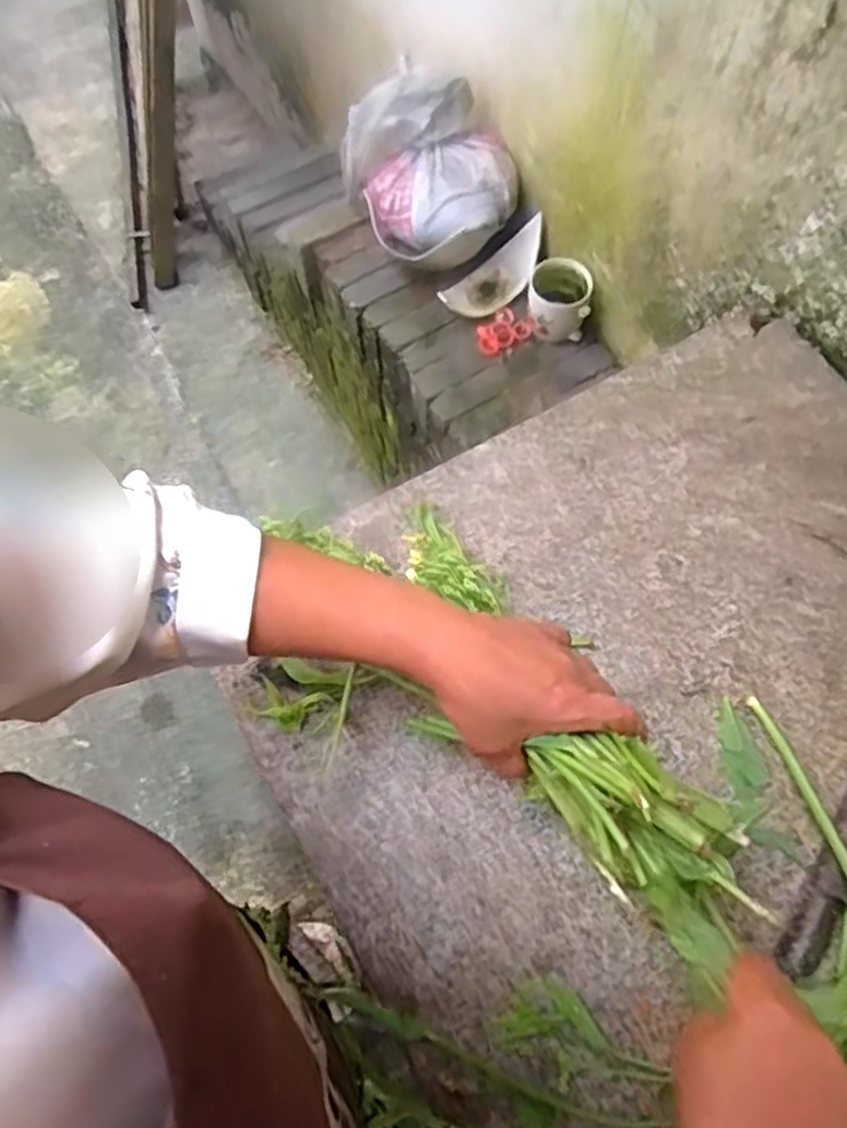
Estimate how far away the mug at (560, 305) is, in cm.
99.1
